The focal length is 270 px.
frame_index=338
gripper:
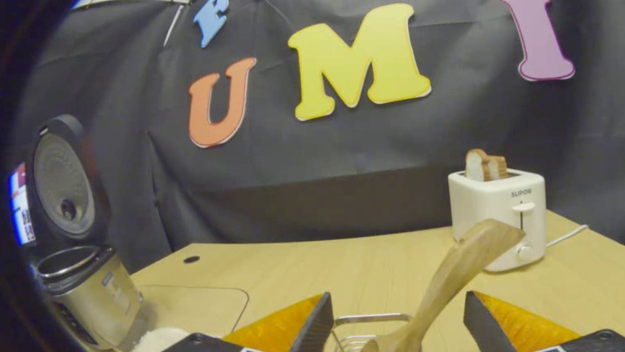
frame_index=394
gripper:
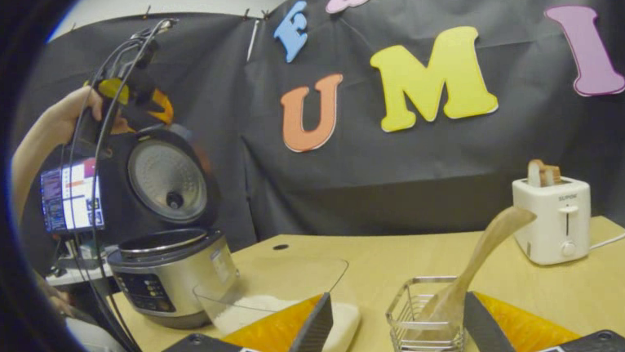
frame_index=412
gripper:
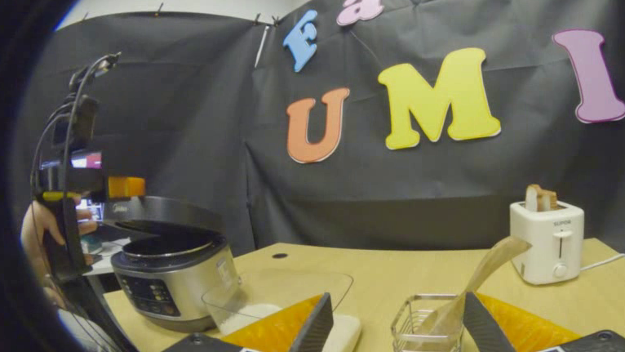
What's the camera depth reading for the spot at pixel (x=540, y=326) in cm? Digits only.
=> 6.3
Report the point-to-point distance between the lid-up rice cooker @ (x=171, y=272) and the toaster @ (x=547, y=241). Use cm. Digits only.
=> 64.4
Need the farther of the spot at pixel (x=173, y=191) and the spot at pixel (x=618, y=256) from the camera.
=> spot at pixel (x=173, y=191)
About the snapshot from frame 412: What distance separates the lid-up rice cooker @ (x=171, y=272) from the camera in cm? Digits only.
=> 35.4
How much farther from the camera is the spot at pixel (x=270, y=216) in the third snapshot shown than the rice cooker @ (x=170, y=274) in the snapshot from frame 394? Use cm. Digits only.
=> 88.1
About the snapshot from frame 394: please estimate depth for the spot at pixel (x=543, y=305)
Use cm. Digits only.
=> 22.6
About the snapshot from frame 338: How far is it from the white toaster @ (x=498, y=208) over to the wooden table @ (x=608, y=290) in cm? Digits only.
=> 23.1
